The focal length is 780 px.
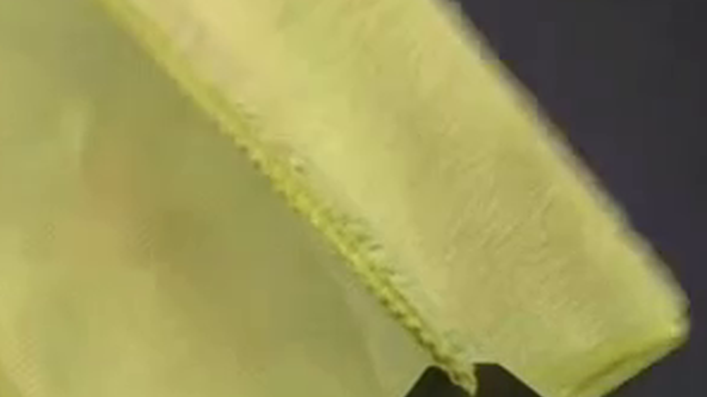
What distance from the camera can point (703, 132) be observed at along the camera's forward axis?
0.193m

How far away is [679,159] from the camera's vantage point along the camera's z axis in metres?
0.192

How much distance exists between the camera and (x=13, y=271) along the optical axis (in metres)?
0.187

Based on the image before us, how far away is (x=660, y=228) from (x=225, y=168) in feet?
0.351

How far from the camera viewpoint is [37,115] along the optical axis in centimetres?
19.6

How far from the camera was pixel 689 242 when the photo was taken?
185 mm

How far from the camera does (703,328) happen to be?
0.586 feet

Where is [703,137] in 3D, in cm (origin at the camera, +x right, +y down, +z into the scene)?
(8.8, -1.5, 19.3)

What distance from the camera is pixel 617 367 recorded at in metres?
0.174

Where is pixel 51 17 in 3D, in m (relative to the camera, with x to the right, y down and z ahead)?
(-0.076, -0.045, 0.203)

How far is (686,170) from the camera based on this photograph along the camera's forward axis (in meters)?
0.191

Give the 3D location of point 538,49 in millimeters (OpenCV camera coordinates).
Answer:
(48, -39, 203)

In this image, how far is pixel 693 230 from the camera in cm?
18.6
